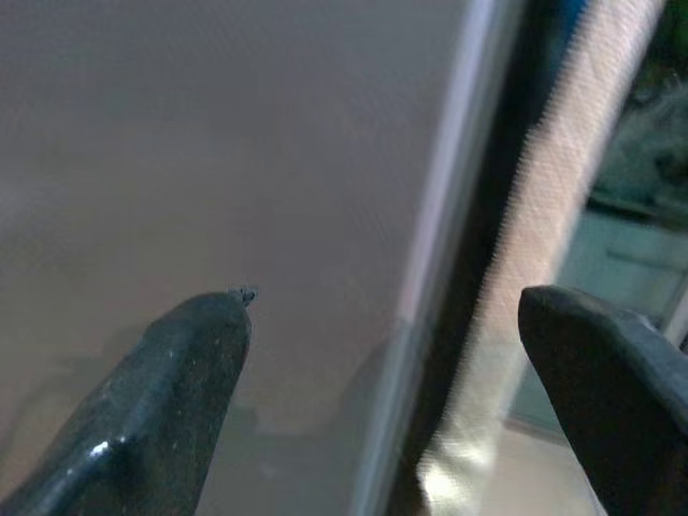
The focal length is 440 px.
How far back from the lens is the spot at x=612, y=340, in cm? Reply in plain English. Looking through the camera, the spot at x=612, y=340 is about 7.1 centimetres away.
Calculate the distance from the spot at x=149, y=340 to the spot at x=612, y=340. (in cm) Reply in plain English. Measured in 3D, the distance from the spot at x=149, y=340 to the spot at x=612, y=340 is 7.7 centimetres.
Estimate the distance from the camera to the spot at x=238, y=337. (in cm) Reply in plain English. The depth of the spot at x=238, y=337 is 9.3 centimetres.
